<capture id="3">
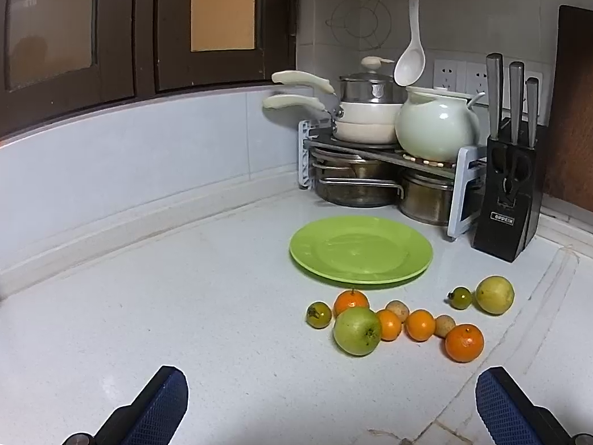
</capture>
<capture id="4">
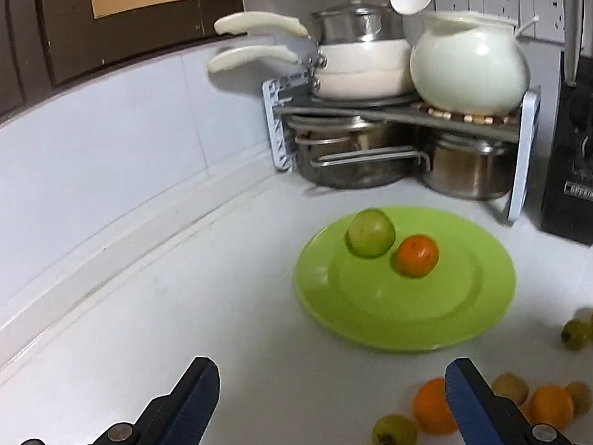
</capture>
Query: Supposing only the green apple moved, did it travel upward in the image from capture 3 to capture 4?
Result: Yes.
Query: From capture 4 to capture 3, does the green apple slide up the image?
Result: No.
